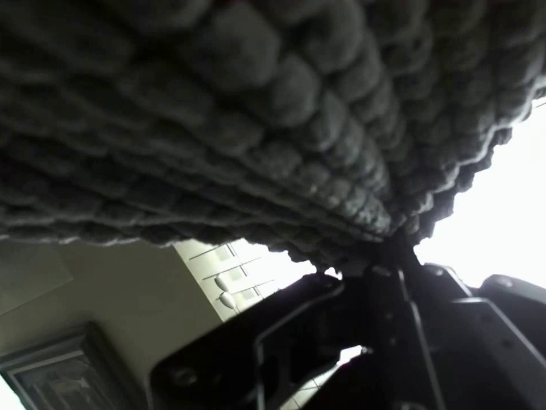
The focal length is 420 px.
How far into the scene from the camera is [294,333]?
108 mm

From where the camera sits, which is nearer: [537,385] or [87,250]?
[537,385]

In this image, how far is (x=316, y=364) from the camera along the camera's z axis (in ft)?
0.389

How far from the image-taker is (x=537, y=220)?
1.495 feet

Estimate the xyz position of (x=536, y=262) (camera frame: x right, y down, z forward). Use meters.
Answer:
(0.312, 0.069, 0.474)

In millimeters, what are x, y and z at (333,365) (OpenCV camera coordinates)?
(18, 47, 121)

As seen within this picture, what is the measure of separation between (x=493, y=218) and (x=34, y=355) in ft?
3.613

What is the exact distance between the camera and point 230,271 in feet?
2.321

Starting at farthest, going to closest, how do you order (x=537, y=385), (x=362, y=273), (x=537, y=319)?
1. (x=362, y=273)
2. (x=537, y=319)
3. (x=537, y=385)

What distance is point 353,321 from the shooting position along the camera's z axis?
0.122 metres

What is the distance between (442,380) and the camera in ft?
0.272

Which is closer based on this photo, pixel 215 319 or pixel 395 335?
pixel 395 335

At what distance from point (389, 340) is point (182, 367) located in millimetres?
44

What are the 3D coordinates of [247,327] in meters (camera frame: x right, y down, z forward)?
(-0.006, 0.029, 0.100)

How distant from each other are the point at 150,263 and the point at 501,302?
727mm

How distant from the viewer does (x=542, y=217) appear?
17.79 inches

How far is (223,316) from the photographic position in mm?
758

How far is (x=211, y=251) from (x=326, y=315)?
602 mm

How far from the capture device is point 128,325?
883 millimetres

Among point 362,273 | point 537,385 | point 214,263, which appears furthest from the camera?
point 214,263

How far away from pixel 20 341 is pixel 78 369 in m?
0.212

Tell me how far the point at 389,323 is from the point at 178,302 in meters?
0.739
